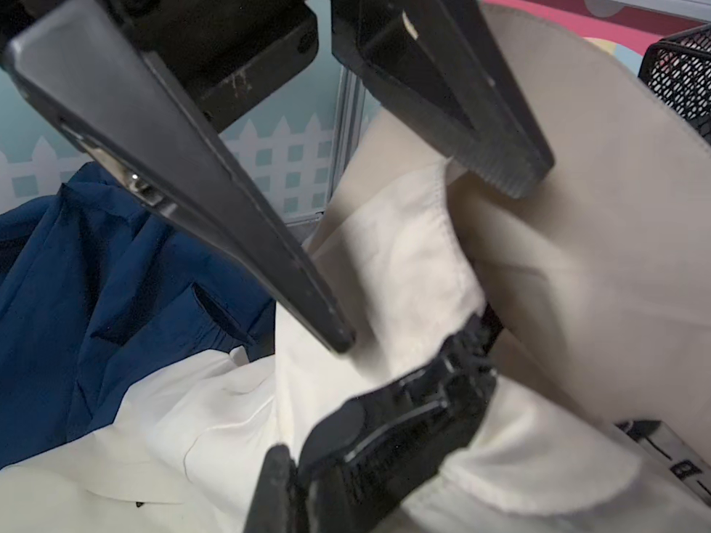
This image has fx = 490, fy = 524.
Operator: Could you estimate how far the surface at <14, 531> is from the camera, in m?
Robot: I'd estimate 0.360 meters.
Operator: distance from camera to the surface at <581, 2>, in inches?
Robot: Close to 19.0 inches.
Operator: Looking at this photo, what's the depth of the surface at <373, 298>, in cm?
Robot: Roughly 11.3 centimeters from the viewpoint.
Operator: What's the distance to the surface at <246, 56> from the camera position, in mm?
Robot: Estimated at 132 millimeters.
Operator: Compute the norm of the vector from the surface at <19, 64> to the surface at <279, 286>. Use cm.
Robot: About 6.5 centimeters.
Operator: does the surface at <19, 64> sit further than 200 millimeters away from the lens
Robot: no
